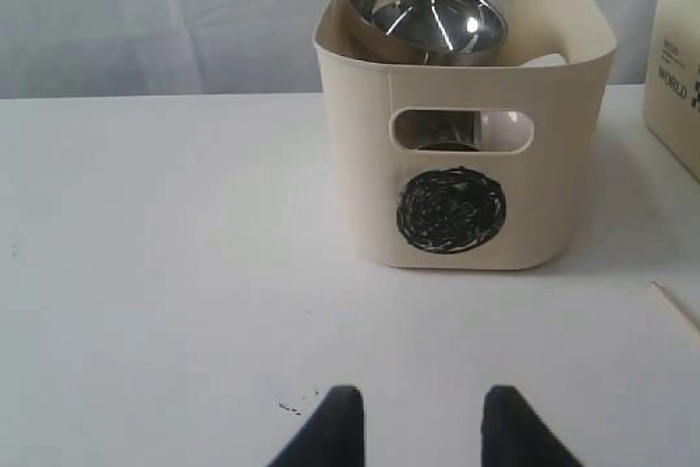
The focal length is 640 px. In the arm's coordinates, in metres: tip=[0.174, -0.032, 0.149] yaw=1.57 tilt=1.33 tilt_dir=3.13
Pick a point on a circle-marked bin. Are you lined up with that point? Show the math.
Circle-marked bin: at (493, 209)
Going straight down, the gripper lands: below the image
Error right in the image ≈ 0.051 m
Error up in the image ≈ 0.258 m
Image right, in the arm's axes = (cos(yaw), sin(yaw)) = (cos(1.57), sin(1.57)) = (0.001, 1.000)
Image up, in the arm's axes = (-sin(yaw), cos(yaw)) = (-1.000, 0.001)
Move = error right × image right + error up × image up = 0.051 × (0.001, 1.000) + 0.258 × (-1.000, 0.001) = (-0.258, 0.051) m
Goal = tip + move = (0.174, -0.032) + (-0.258, 0.051) = (-0.084, 0.019) m
Distance to move = √((-0.258)² + 0.051²) = 0.263 m
Lined up (within 0.02 m)? 0.263 ≥ 0.02, so no
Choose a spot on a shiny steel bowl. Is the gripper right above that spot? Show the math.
Shiny steel bowl: at (410, 20)
Going straight down, the gripper lands: below the image
Error right in the image ≈ -0.003 m
Error up in the image ≈ 0.419 m
Image right, in the arm's axes = (cos(yaw), sin(yaw)) = (cos(1.57), sin(1.57)) = (0.001, 1.000)
Image up, in the arm's axes = (-sin(yaw), cos(yaw)) = (-1.000, 0.001)
Move = error right × image right + error up × image up = -0.003 × (0.001, 1.000) + 0.419 × (-1.000, 0.001) = (-0.419, -0.003) m
Goal = tip + move = (0.174, -0.032) + (-0.419, -0.003) = (-0.245, -0.035) m
Distance to move = √((-0.419)² + (-0.003)²) = 0.419 m
Lined up (within 0.02 m)? 0.419 ≥ 0.02, so no
